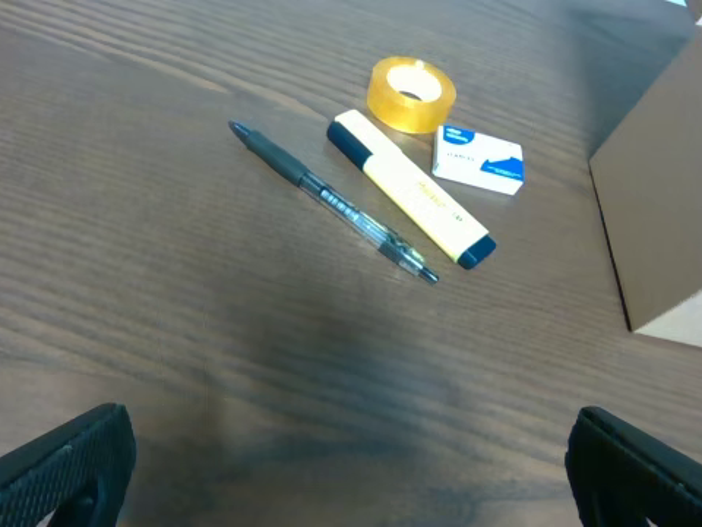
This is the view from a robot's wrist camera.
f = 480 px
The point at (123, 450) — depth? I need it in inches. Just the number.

3.9

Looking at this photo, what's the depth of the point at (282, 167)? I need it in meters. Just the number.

0.255

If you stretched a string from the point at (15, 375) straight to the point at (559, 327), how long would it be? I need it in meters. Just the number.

0.245

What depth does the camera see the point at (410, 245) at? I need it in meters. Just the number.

0.250

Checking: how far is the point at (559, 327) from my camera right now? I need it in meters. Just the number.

0.245

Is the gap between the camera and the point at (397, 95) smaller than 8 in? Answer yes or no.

no

